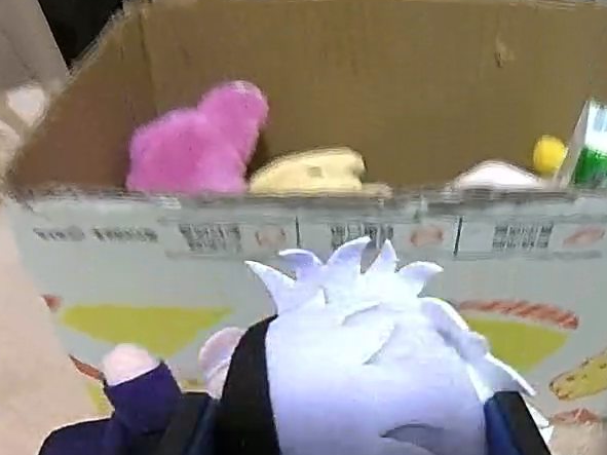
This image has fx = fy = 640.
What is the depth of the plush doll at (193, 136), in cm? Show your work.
Physical size ≈ 5.0 cm
Edges: (132, 136), (256, 138)
Apparent size = √((256 − 132)² + (138 − 136)²) = 124 px
Depth = focal length × physical size / apparent size = 640 × 5.0 / 124 = 25.8 cm
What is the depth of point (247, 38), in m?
0.268
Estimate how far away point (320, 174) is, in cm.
26.8
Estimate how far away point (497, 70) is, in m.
0.280
